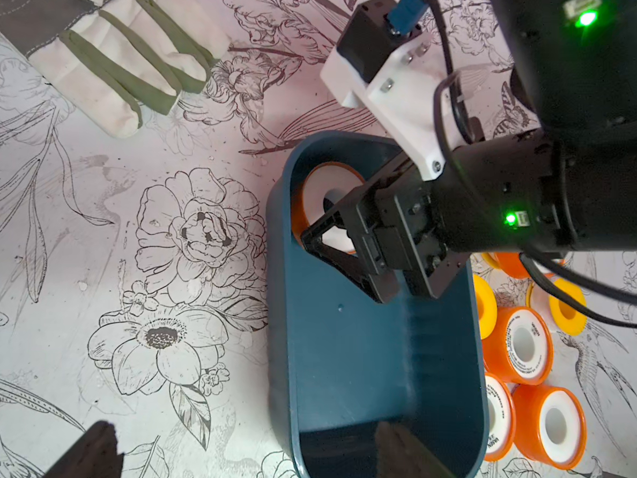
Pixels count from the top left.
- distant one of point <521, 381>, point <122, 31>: Point <521, 381>
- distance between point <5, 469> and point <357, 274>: 24.9 centimeters
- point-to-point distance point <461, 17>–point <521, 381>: 40.0 centimeters
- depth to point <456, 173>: 19.7 centimeters
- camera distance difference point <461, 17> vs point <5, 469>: 29.8 centimeters
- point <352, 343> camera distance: 33.1 centimeters
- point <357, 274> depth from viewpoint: 23.3 centimeters
